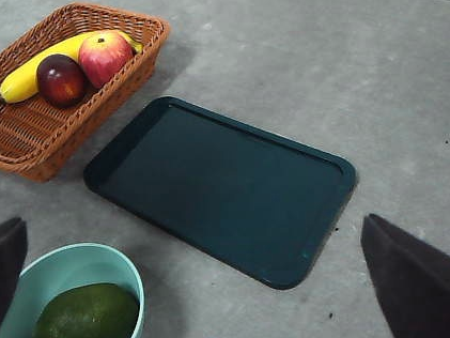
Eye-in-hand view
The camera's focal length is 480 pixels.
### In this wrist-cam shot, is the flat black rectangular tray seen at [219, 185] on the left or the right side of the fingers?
right

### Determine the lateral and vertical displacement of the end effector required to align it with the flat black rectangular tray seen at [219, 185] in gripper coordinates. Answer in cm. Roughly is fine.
right: 3 centimetres / down: 18 centimetres

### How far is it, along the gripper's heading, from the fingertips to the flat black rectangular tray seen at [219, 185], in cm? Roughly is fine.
34 centimetres

